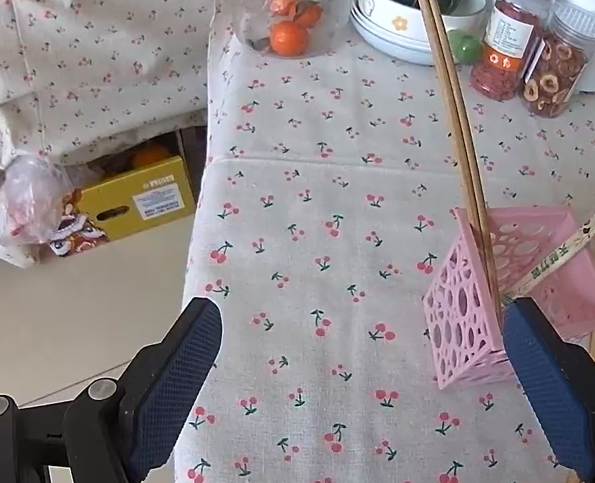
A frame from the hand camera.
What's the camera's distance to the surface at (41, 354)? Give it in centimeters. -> 56.6
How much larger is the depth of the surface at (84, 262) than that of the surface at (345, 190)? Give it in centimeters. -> 31.8
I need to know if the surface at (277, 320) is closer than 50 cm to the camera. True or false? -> true
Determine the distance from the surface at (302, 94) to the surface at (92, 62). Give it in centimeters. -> 30.9
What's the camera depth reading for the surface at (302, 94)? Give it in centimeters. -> 39.6
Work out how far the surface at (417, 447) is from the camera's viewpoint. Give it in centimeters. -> 22.9
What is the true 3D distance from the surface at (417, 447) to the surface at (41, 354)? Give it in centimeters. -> 59.6
